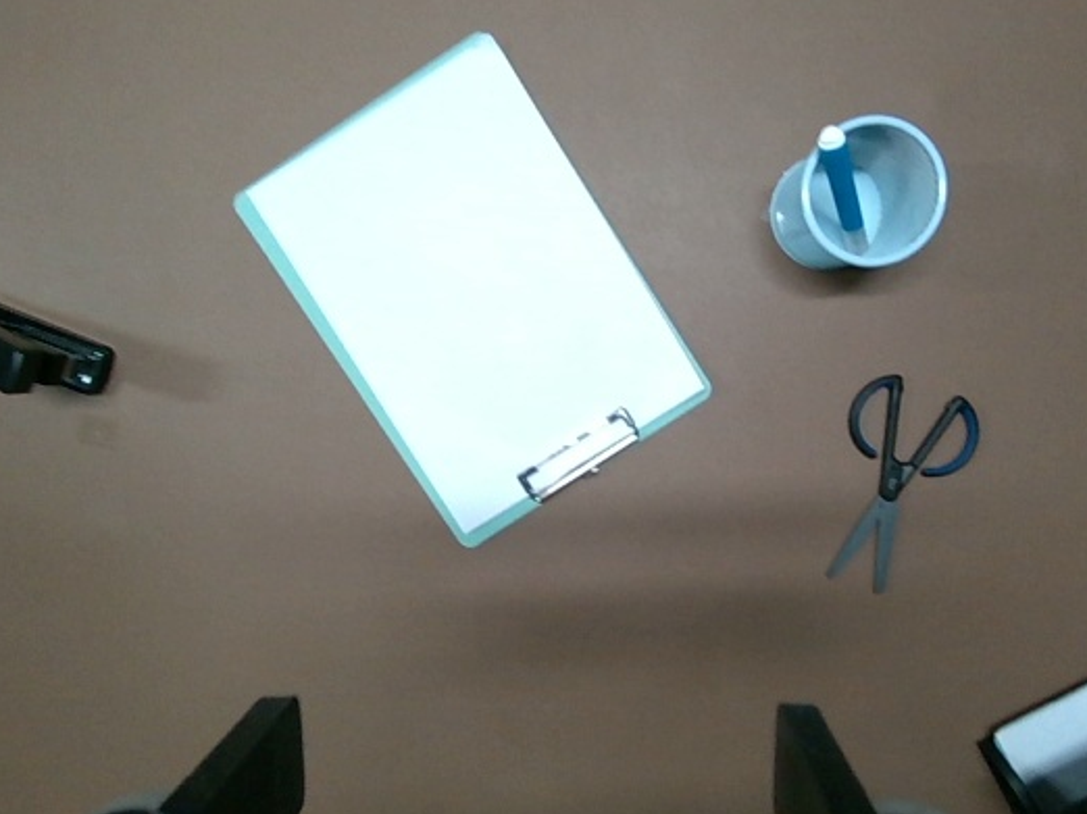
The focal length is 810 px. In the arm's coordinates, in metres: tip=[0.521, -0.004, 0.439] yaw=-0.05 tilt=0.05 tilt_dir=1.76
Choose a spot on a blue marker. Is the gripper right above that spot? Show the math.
Blue marker: pixel (842, 190)
Going straight down, the gripper lands at: (584, 468)
Offset right in the image ~ 0.167 m
Offset up in the image ~ 0.185 m
Image right, in the arm's axes = (cos(yaw), sin(yaw)) = (cos(-0.05), sin(-0.05)) = (0.999, -0.050)
Image up, in the arm's axes = (-sin(yaw), cos(yaw)) = (0.050, 0.999)
Move = offset right * image right + offset up * image up = 0.167 * (0.999, -0.050) + 0.185 * (0.050, 0.999) = (0.176, 0.176) m
Goal = tip + move = (0.521, -0.004) + (0.176, 0.176) = (0.697, 0.172) m
Distance to move = sqrt(0.176**2 + 0.176**2) = 0.249 m
Lined up (within 0.02 m)? 0.249 >= 0.02, so no
